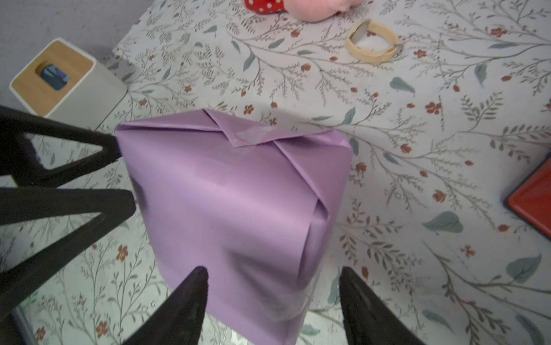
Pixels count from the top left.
(1) checking depth order, the pink plush toy or the box at [240, 185] nearer the camera? Format: JSON
Solution: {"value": "box"}
(2) How wide is the beige watch where the fingers would close on it, in mm? A rough figure will do. Format: JSON
Solution: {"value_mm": 67}
